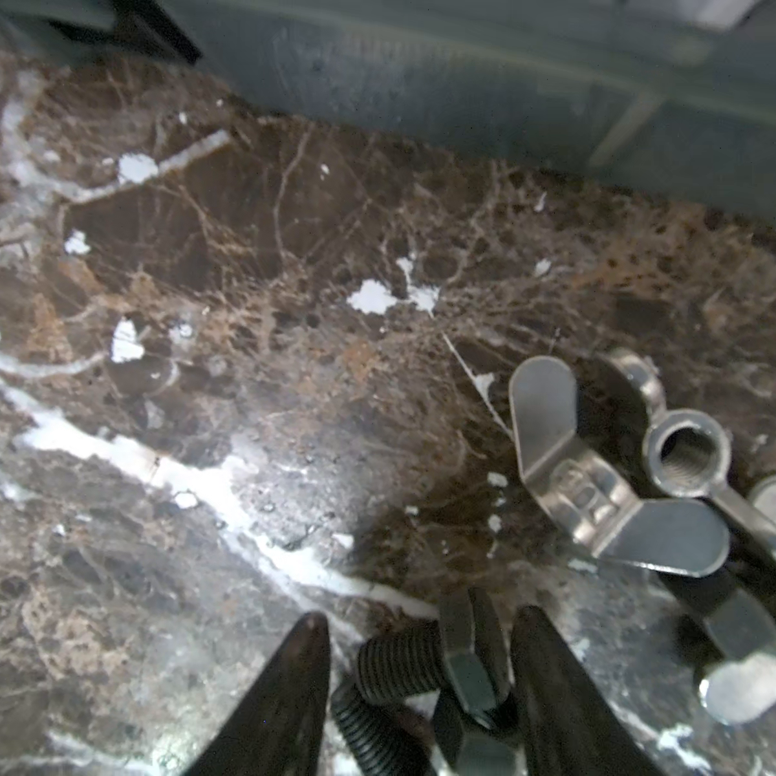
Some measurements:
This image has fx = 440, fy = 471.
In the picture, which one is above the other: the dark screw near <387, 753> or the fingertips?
the fingertips

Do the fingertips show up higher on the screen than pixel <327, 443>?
no

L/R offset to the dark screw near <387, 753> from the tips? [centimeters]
0.8 centimeters left

